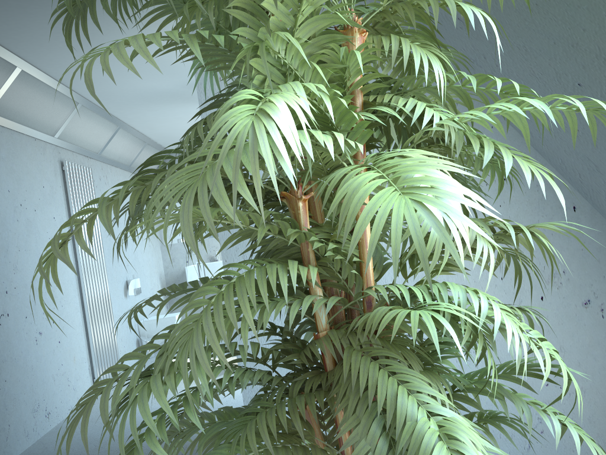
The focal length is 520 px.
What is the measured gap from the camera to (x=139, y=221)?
3.81 ft

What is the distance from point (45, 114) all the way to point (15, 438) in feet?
4.16

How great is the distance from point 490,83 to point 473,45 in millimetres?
904

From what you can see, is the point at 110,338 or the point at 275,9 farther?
the point at 110,338

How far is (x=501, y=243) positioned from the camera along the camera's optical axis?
3.12ft

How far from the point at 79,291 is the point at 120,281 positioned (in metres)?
0.17

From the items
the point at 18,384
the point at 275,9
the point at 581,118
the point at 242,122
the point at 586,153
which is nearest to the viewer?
the point at 242,122

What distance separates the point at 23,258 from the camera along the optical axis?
205 cm

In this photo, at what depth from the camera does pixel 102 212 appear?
83 cm

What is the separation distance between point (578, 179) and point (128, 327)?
5.94ft

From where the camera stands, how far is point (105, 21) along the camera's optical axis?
206 cm

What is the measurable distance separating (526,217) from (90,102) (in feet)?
5.80

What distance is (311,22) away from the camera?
0.77m

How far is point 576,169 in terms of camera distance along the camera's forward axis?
1.92 metres

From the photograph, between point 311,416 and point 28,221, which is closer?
point 311,416

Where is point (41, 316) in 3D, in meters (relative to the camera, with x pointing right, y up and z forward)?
(-1.02, -0.35, 2.05)

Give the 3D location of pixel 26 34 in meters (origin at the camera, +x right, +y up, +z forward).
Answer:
(-1.08, 0.76, 2.06)

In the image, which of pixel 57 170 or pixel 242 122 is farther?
pixel 57 170

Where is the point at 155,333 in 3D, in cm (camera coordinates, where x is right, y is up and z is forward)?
(-57, -41, 205)

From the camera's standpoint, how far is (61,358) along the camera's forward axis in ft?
6.72

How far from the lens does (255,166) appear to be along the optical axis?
1.74ft

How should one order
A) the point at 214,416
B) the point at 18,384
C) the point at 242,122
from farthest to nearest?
the point at 18,384 > the point at 214,416 > the point at 242,122

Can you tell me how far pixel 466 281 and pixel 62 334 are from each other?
1.59 metres
